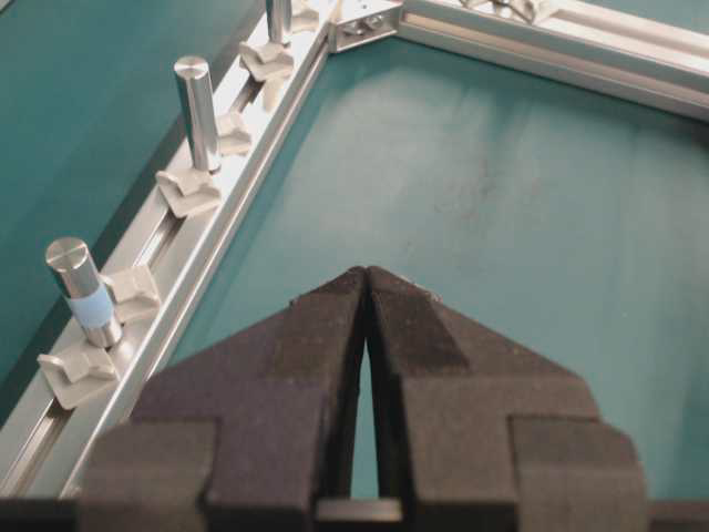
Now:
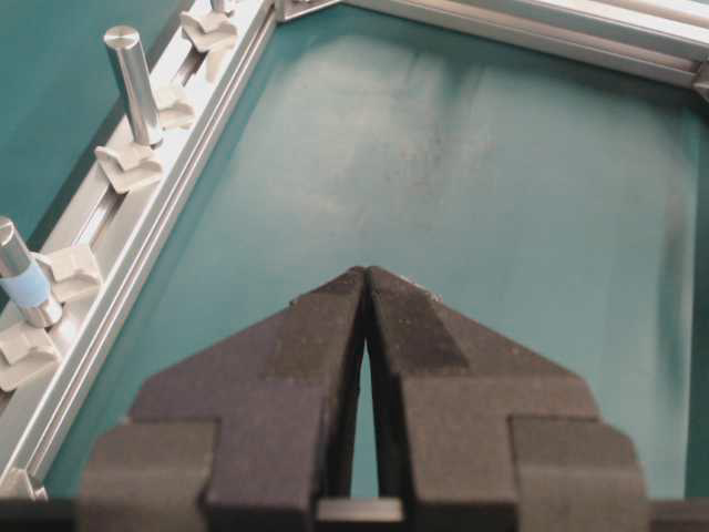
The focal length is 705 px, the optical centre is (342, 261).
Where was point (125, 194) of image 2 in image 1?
[184, 218]
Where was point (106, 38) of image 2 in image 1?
[177, 67]
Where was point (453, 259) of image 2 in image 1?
[502, 292]
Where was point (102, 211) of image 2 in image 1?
[160, 234]
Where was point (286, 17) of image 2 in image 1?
[338, 48]
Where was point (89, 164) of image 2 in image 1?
[148, 188]
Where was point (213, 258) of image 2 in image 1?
[265, 283]
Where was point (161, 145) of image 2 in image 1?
[219, 171]
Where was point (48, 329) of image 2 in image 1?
[108, 349]
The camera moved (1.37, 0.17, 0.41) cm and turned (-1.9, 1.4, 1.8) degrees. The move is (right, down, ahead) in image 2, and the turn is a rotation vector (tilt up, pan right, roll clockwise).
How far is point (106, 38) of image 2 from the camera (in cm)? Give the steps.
In image 1: (177, 67)
Lens distortion: small
Corrected for the turn = (177, 67) rotated by (1.9, -1.4, -1.8) degrees = (151, 46)
Parallax in x = 151 - 106 = 45 px
Pixels from centre = 151 - 342 = -191 px
Depth = (focal length * move right - pixels from centre * move ahead) / parallax = (705 * 1.37 - (-191) * 0.41) / 45 = (965.85 - (-78.31)) / 45 = 1044.16 / 45 = 23.2 cm
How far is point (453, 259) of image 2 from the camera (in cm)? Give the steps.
In image 1: (502, 292)
Lens distortion: small
Corrected for the turn = (502, 292) rotated by (1.9, -1.4, -1.8) degrees = (484, 264)
Parallax in x = 484 - 453 = 31 px
Pixels from centre = 484 - 342 = 142 px
Depth = (focal length * move right - pixels from centre * move ahead) / parallax = (705 * 1.37 - 142 * 0.41) / 31 = (965.85 - 58.22) / 31 = 907.63 / 31 = 29.3 cm
